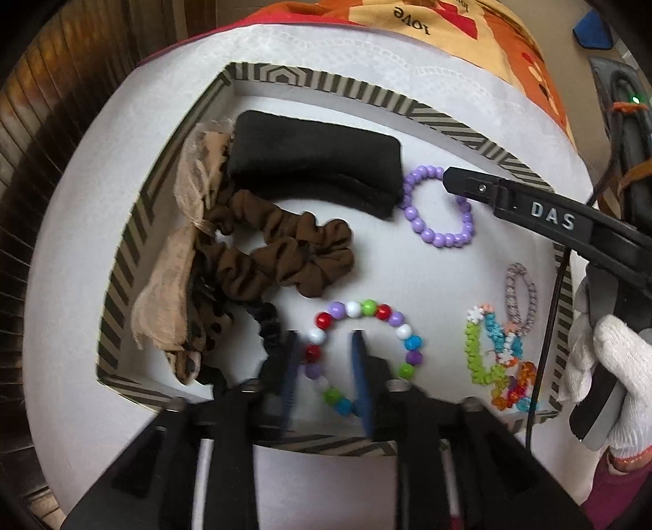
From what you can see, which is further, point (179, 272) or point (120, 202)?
point (120, 202)

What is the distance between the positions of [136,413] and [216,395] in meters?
0.065

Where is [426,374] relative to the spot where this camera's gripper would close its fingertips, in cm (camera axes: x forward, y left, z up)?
(1.2, -6.5, -3.0)

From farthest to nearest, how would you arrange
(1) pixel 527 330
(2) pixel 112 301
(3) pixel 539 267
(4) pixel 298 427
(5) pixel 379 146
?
(3) pixel 539 267
(1) pixel 527 330
(5) pixel 379 146
(4) pixel 298 427
(2) pixel 112 301

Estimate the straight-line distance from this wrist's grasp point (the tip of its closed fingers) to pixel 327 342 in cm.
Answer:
0.8

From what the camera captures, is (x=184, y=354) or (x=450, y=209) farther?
(x=450, y=209)

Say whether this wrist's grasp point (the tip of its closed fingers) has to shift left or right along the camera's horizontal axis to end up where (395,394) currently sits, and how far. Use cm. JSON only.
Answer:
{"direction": "right", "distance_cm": 2.4}

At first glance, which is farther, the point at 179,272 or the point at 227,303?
the point at 227,303

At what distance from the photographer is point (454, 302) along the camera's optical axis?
15.8 centimetres

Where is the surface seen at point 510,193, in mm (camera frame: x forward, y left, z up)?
(98, -95, 41)

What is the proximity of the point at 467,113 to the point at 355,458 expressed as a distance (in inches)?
12.31

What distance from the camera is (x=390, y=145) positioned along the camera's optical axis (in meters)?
0.144

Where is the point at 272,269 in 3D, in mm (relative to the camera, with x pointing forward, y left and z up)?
(123, 27, 2)

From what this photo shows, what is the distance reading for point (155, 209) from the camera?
116mm

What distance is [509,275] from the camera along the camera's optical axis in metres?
0.163

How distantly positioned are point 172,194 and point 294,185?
76 millimetres

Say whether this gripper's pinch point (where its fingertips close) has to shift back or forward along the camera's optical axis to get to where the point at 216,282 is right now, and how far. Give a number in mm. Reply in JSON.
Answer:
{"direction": "back", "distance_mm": 22}

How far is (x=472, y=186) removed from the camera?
0.426 ft

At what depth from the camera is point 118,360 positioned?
0.309 feet

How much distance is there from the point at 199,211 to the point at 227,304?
5.1 centimetres

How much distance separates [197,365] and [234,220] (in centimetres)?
7.5

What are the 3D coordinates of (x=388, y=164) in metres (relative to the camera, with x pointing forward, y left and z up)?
(0.142, -0.039, 0.068)

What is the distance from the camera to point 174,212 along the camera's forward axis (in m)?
0.133

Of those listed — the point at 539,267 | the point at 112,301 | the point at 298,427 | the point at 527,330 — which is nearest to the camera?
the point at 112,301

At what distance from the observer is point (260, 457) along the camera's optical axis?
0.370 feet

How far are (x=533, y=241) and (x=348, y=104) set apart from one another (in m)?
0.225

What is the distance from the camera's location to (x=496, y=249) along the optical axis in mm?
177
